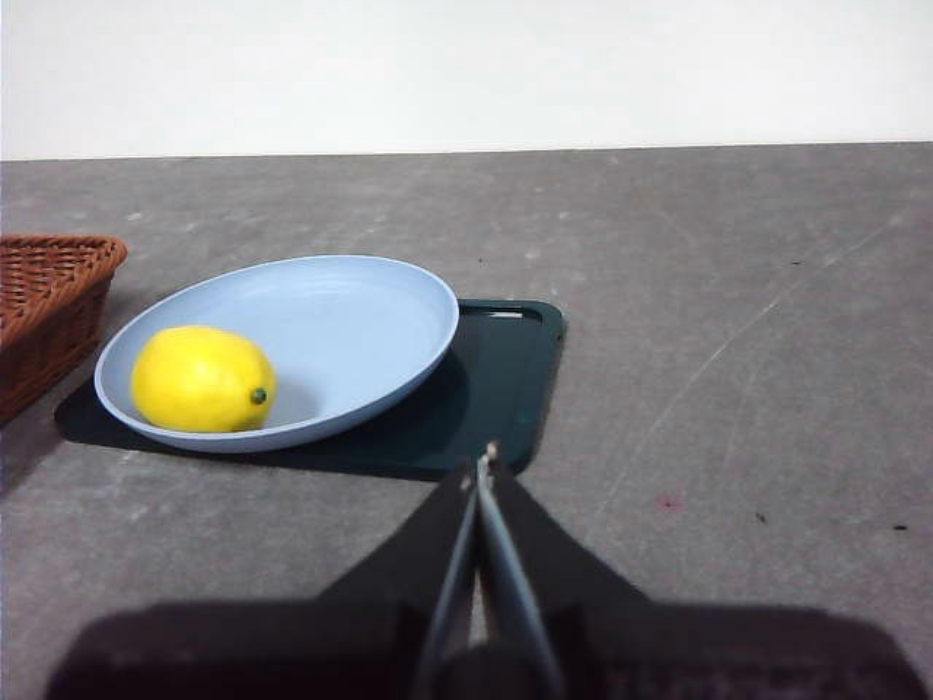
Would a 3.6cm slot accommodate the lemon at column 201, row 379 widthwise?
nope
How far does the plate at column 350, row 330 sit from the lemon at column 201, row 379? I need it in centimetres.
12.3
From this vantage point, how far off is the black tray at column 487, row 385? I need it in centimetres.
36.1
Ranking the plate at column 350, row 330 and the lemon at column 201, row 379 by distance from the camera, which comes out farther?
plate
